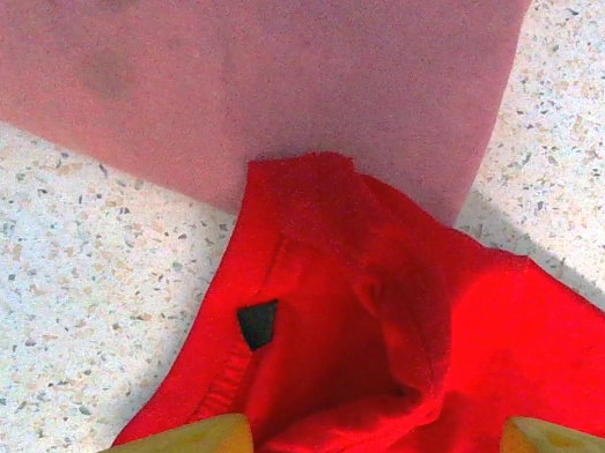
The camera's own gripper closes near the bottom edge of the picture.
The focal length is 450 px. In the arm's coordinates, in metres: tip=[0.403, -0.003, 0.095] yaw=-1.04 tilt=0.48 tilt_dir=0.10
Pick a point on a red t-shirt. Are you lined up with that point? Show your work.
Red t-shirt: at (346, 334)
Spot straight below the gripper: (335, 366)
Offset right in the image ≈ 0.004 m
Offset up in the image ≈ 0.010 m
Image right, in the arm's axes = (cos(yaw), sin(yaw)) = (cos(-1.04), sin(-1.04)) = (0.506, -0.862)
Image up, in the arm's axes = (-sin(yaw), cos(yaw)) = (0.862, 0.506)
Move = offset right × image right + offset up × image up = 0.004 × (0.506, -0.862) + 0.010 × (0.862, 0.506) = (0.011, 0.002) m
New position = tip + move = (0.403, -0.003) + (0.011, 0.002) = (0.414, -0.001) m
Distance to move = √(0.011² + 0.002²) = 0.011 m
Lined up (within 0.02 m)? 0.011 < 0.02, so yes
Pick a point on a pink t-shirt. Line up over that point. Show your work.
Pink t-shirt: at (288, 80)
Spot straight below the gripper: (335, 366)
Offset right in the image ≈ -0.016 m
Offset up in the image ≈ 0.089 m
Image right, in the arm's axes = (cos(yaw), sin(yaw)) = (cos(-1.04), sin(-1.04)) = (0.506, -0.862)
Image up, in the arm's axes = (-sin(yaw), cos(yaw)) = (0.862, 0.506)
Move = offset right × image right + offset up × image up = -0.016 × (0.506, -0.862) + 0.089 × (0.862, 0.506) = (0.069, 0.059) m
New position = tip + move = (0.403, -0.003) + (0.069, 0.059) = (0.472, 0.056) m
Distance to move = √(0.069² + 0.059²) = 0.091 m
Already lined up (within 0.02 m)? 0.091 ≥ 0.02, so no
